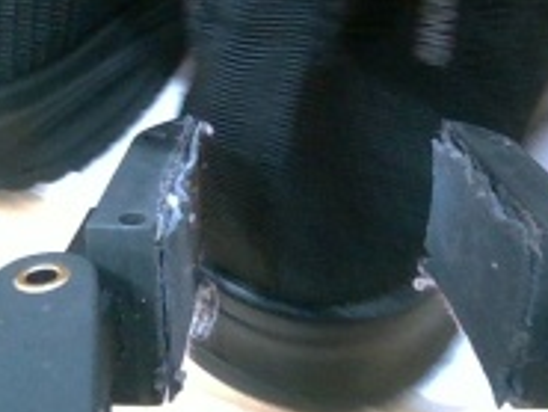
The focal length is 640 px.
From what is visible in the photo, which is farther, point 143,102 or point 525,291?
point 143,102

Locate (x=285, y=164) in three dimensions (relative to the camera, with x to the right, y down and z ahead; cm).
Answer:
(0.2, -0.8, 11.5)

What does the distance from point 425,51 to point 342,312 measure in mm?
63

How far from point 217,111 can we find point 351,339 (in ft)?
0.19

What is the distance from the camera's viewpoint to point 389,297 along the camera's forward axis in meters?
0.14

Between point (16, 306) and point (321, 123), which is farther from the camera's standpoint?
point (321, 123)

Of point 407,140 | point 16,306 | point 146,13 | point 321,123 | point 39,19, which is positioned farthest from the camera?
point 146,13

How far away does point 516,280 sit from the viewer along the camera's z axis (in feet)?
0.27

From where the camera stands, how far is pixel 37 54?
18.6cm

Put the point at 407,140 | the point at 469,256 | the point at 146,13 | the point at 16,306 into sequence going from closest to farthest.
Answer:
1. the point at 16,306
2. the point at 469,256
3. the point at 407,140
4. the point at 146,13

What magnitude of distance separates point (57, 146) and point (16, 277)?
14.0cm

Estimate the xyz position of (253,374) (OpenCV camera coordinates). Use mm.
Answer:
(-5, 37, 147)

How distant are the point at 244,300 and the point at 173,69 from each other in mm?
125

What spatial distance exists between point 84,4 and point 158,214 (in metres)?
0.14

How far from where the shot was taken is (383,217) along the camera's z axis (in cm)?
13.0

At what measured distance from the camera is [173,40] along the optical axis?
0.23m

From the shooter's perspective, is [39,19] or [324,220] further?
[39,19]

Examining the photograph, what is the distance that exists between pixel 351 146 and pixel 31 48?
0.359ft

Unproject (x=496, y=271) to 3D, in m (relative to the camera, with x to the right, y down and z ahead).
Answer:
(0.030, 0.009, 0.088)

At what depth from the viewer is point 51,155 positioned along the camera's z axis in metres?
0.20

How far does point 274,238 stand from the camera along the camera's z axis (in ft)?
0.41

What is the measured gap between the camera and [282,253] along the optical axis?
126mm

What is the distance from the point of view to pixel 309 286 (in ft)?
0.43
